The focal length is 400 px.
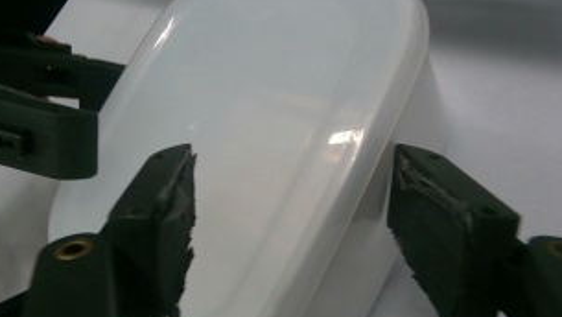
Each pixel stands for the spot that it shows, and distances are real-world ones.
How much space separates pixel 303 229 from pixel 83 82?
13.8 centimetres

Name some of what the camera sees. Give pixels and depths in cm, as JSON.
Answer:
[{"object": "container", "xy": [284, 87], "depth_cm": 11.1}]

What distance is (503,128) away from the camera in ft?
0.463

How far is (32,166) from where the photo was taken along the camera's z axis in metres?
0.123

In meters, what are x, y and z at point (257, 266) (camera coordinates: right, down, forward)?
(-0.006, 0.025, 0.093)

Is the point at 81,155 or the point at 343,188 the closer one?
the point at 343,188

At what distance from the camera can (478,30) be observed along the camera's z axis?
0.160 m

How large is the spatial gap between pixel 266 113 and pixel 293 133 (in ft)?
0.040

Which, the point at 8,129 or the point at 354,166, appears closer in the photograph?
the point at 354,166

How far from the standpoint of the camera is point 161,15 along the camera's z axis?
161 millimetres

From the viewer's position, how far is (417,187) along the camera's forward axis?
83 millimetres

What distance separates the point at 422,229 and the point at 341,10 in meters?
0.064

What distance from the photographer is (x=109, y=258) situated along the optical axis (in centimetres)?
6.3

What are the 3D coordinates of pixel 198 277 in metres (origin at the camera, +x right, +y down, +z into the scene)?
(-0.021, 0.030, 0.102)

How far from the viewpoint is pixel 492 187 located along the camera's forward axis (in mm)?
136

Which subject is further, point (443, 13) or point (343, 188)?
point (443, 13)

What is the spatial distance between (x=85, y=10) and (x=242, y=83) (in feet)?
1.108

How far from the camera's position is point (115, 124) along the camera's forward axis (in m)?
0.149
